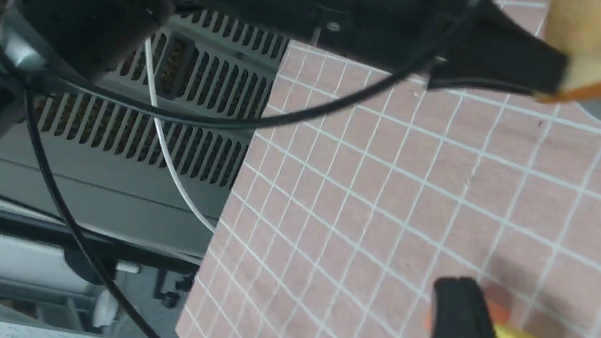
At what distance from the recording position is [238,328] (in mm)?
730

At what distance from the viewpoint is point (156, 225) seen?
1137mm

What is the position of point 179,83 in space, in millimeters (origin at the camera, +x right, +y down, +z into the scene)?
(-192, -135, 1043)

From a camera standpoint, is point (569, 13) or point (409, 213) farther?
point (409, 213)

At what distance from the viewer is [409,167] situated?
22.36 inches

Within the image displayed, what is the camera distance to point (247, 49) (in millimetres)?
1068

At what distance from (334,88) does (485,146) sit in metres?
0.25

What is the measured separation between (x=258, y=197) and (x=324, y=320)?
22.4 centimetres

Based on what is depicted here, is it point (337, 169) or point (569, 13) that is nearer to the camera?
point (569, 13)

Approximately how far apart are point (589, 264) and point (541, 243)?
0.127 feet

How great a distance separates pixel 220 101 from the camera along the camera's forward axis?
107.7 centimetres

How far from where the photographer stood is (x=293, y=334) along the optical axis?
0.64 metres

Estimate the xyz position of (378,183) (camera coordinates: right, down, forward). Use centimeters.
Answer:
(7.2, 1.3, 60.0)

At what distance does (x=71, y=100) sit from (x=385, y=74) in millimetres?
579

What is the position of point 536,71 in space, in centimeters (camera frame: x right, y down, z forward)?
(14.0, -5.8, 37.9)

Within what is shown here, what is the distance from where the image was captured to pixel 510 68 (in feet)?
1.23

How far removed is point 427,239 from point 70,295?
2.44 metres

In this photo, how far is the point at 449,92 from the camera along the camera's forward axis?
0.56m

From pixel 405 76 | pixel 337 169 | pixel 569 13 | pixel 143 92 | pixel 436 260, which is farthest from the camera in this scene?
pixel 143 92

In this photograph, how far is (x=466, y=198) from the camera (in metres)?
0.50

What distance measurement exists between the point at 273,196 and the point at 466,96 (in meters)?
0.29

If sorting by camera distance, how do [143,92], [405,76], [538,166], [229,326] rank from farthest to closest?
[143,92] → [229,326] → [538,166] → [405,76]

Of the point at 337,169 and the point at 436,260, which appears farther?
the point at 337,169
